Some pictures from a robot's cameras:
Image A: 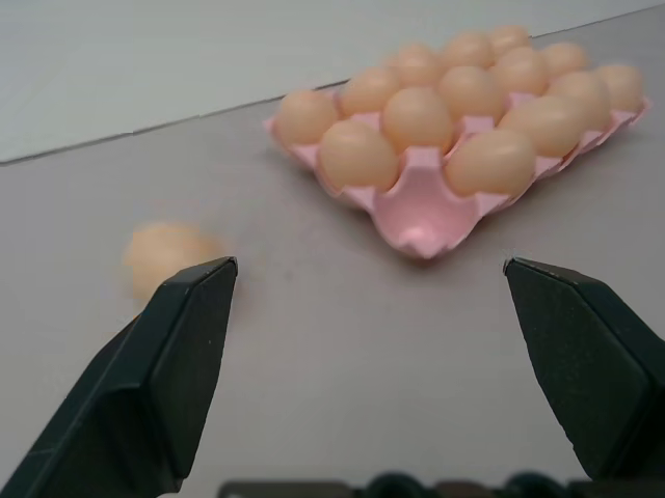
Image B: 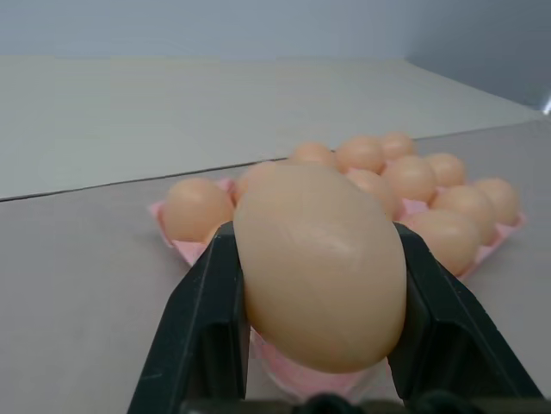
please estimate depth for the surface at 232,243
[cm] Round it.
8 centimetres.
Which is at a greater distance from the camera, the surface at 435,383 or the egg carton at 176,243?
The egg carton at 176,243.
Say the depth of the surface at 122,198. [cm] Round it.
23 centimetres.
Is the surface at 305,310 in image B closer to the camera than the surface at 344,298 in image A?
Yes.
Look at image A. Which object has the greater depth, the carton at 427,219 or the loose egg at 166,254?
The carton.
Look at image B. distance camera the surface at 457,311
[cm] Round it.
6 centimetres.
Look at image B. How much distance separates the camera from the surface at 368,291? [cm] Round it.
6 centimetres.
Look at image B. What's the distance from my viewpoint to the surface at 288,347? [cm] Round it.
7 centimetres.
